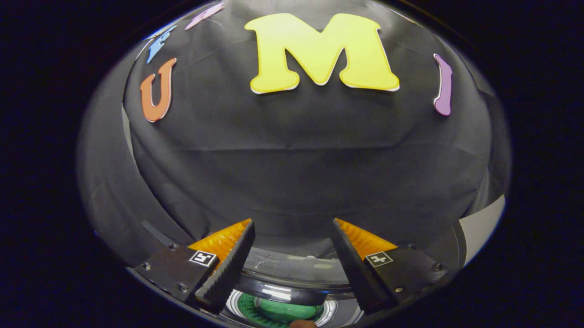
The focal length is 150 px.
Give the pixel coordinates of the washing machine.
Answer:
(292, 278)

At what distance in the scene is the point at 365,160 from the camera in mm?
329

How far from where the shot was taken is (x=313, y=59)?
225 mm

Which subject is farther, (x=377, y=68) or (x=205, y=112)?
(x=205, y=112)

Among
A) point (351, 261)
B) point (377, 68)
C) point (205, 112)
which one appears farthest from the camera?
point (205, 112)

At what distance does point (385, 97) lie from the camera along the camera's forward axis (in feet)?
0.84

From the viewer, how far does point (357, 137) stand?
30.5cm

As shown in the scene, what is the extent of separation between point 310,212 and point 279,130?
25.9 cm

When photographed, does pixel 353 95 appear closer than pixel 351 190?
Yes

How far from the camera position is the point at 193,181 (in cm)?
40.9

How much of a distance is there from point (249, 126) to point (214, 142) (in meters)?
0.12

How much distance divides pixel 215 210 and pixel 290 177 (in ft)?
1.03

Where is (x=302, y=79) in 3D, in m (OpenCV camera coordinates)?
(0.014, -0.207, 0.258)

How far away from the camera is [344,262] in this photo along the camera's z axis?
3.52 inches

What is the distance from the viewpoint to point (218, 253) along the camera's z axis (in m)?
0.08

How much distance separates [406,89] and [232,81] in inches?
17.21

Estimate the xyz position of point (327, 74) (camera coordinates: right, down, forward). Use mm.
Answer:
(64, -215, 240)

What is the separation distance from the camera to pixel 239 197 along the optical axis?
403 millimetres

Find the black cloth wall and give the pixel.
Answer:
(292, 173)
